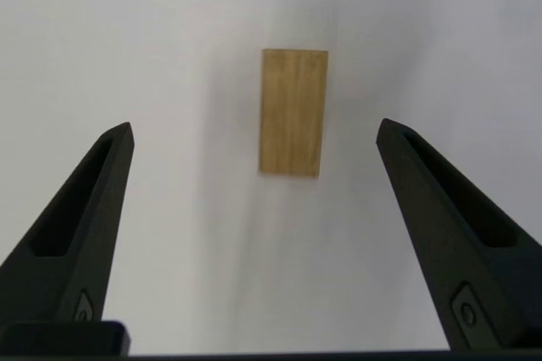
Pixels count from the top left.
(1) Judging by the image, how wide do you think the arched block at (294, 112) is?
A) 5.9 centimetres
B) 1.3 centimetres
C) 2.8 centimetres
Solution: C
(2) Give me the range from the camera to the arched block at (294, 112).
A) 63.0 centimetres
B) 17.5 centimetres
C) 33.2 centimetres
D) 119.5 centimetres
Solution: B
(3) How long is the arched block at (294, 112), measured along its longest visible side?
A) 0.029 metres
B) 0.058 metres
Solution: B
